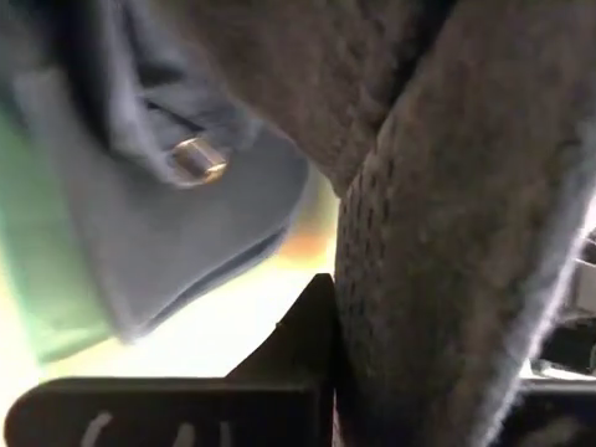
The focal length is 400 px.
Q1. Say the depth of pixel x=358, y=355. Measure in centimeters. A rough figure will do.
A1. From where the picture was taken, pixel x=358, y=355 is about 7 cm away.

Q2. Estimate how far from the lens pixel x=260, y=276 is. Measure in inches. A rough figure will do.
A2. From the lens, pixel x=260, y=276 is about 12 in away.

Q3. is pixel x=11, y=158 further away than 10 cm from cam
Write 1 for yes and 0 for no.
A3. 1

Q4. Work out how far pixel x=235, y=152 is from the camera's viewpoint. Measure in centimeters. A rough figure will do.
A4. Pixel x=235, y=152 has a depth from the camera of 22 cm.

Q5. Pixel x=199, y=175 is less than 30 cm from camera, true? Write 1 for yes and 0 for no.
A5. 1

